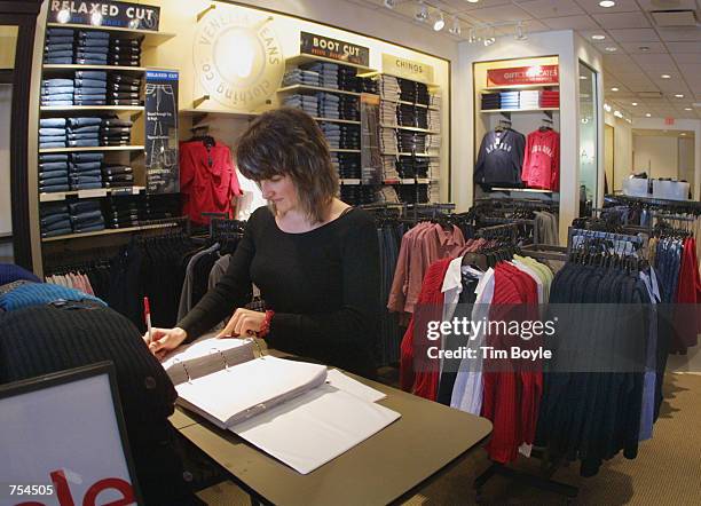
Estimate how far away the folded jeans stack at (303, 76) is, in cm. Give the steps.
Endpoints: (283, 77), (319, 77)
Physical size ≈ 35.2 cm
Size in the image = 319 - 283 = 36 px
Focal length ≈ 550 px
Depth = focal length * physical size / size in the image = 550 * 35.2 / 36 = 537.8 cm
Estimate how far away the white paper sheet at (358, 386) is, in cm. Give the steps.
Endpoints: (327, 372), (382, 399)
Physical size ≈ 15.8 cm
Size in the image = sqrt((382 - 327)^2 + (399 - 372)^2) = 61 px
Depth = focal length * physical size / size in the image = 550 * 15.8 / 61 = 142.5 cm
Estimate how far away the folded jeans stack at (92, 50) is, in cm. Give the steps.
Endpoints: (75, 47), (109, 47)
Physical size ≈ 24.0 cm
Size in the image = 109 - 75 = 34 px
Depth = focal length * physical size / size in the image = 550 * 24.0 / 34 = 388.2 cm
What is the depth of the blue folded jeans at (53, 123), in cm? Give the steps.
Endpoints: (39, 122), (66, 122)
Physical size ≈ 18.7 cm
Size in the image = 66 - 39 = 27 px
Depth = focal length * physical size / size in the image = 550 * 18.7 / 27 = 380.9 cm
